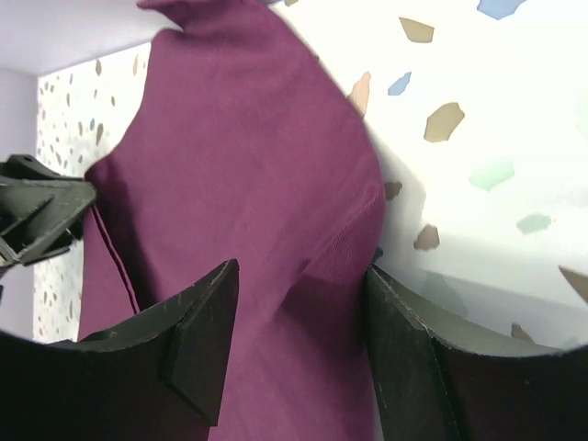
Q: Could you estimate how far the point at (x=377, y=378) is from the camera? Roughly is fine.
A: About 12 cm.
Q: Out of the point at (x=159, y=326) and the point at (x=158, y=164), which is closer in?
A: The point at (x=159, y=326).
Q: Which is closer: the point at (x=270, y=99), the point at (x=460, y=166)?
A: The point at (x=460, y=166).
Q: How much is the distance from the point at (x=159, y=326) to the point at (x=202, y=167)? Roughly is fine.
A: About 16 cm.
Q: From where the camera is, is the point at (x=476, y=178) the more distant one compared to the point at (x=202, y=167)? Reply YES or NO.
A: NO.
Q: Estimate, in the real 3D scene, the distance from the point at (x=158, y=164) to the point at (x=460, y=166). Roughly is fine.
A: About 22 cm.
